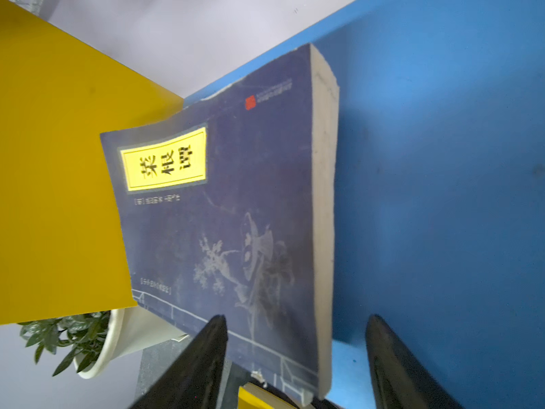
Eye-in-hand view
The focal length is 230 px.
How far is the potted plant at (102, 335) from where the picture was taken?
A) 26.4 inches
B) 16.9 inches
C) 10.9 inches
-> C
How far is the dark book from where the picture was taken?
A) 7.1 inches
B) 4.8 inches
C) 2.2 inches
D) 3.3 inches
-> B
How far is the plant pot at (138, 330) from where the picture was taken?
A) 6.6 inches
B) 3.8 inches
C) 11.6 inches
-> C
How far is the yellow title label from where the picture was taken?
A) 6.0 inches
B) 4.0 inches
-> A
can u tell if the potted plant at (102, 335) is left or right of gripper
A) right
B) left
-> B
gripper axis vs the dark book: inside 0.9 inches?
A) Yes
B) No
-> B
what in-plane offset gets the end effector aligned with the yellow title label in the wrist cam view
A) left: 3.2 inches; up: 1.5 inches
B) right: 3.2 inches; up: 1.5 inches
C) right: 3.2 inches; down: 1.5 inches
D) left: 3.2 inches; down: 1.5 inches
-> A
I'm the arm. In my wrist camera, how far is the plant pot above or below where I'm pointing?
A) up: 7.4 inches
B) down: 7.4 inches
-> B
